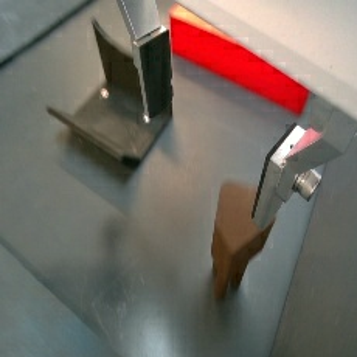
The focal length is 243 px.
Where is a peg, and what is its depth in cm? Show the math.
Position in the image: (235, 65)
Endpoints: (171, 26), (304, 102)
Span in the image = √((304 - 171)² + (102 - 26)²) = 153 px
Actual span ≈ 22.5 cm
Distance from the camera = focal length · actual span / span in the image = 243 · 22.5 / 153 = 35.7 cm
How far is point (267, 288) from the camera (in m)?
0.247
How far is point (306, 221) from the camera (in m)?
0.280
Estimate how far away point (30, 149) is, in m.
0.321
